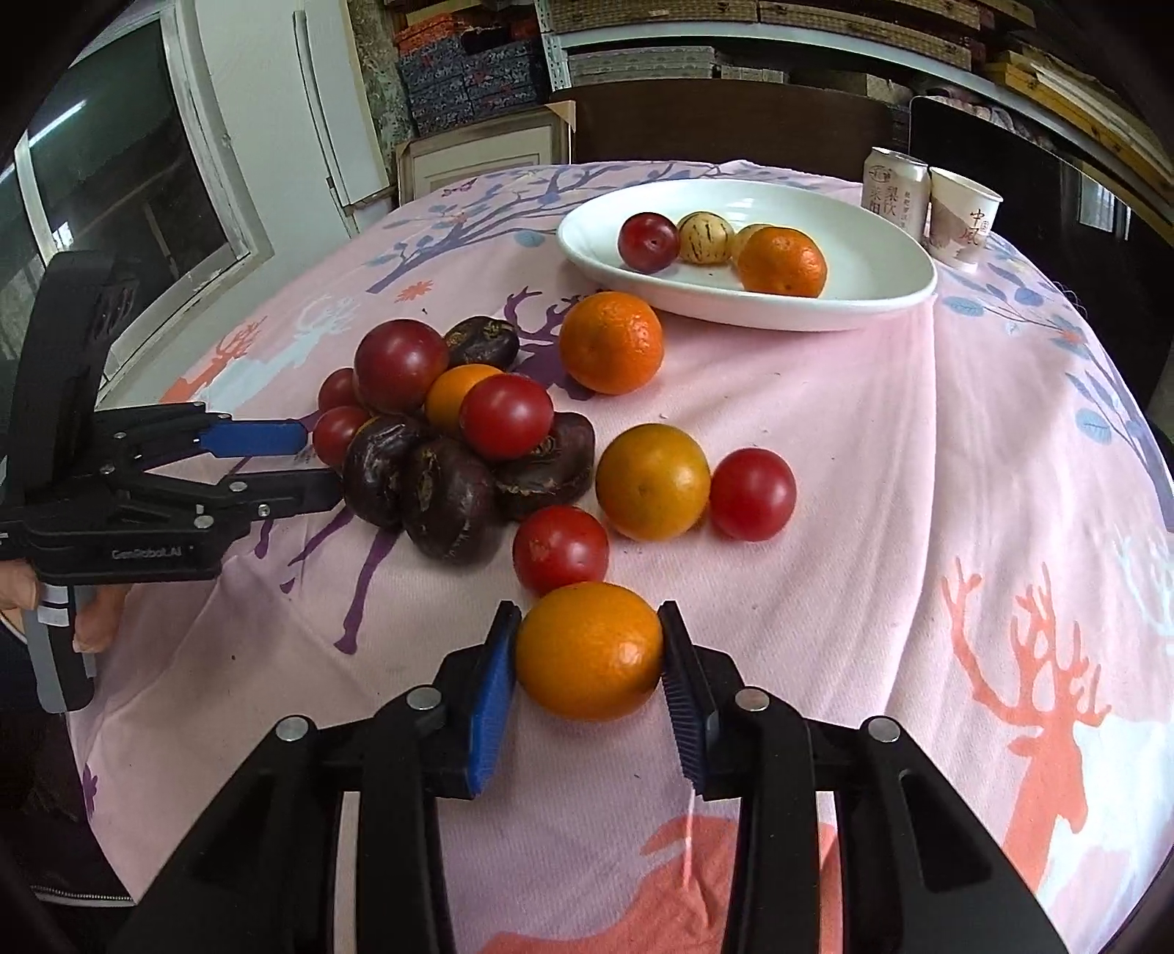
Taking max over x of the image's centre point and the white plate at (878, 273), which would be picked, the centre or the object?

the object

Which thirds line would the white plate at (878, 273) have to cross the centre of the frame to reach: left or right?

left

